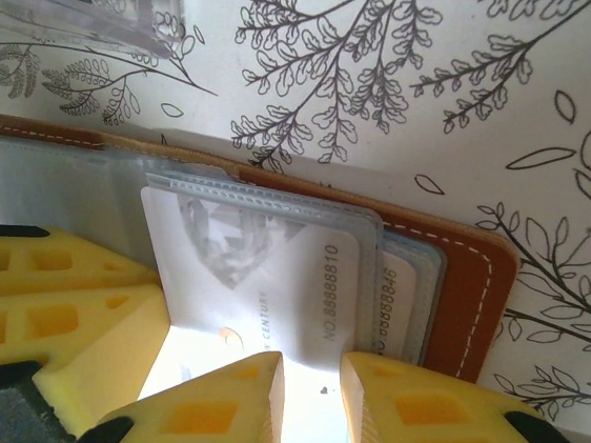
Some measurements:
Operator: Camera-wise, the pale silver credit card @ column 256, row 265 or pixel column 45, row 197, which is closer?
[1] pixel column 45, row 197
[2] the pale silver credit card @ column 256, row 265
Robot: [2]
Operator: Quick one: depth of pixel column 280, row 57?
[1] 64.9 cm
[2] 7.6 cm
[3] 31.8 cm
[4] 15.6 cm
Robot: [2]
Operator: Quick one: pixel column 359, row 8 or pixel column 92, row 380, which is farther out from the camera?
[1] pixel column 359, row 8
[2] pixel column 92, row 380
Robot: [2]
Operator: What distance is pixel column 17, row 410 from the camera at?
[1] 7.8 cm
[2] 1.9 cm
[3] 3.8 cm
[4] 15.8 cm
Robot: [1]
